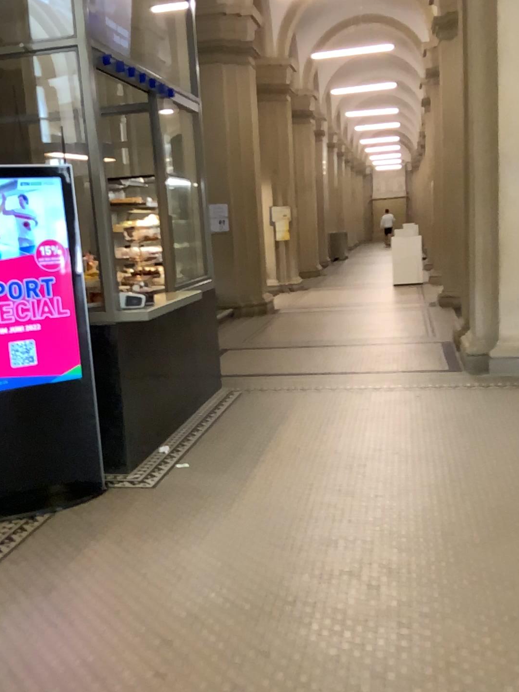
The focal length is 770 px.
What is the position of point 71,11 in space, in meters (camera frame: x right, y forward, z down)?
(-1.03, 4.20, -1.82)

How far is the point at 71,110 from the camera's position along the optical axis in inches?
170

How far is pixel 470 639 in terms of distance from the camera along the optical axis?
261 centimetres

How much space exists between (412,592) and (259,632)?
634 millimetres

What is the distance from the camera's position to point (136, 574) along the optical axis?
3246 millimetres

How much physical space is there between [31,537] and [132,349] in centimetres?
142

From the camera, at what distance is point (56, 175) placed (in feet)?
13.7

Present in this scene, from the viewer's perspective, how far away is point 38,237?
4.12 m

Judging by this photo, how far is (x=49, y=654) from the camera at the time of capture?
2.66 m

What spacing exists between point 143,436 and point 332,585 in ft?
6.94

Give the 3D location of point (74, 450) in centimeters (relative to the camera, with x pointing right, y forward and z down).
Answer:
(-106, 438, 60)

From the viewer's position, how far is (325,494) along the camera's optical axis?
408 centimetres

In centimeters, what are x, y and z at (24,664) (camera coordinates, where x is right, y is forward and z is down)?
(-81, 260, 110)

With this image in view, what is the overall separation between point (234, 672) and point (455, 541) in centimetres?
132

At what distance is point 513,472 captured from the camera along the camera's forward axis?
4.20m

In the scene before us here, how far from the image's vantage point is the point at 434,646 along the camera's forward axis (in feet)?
8.45
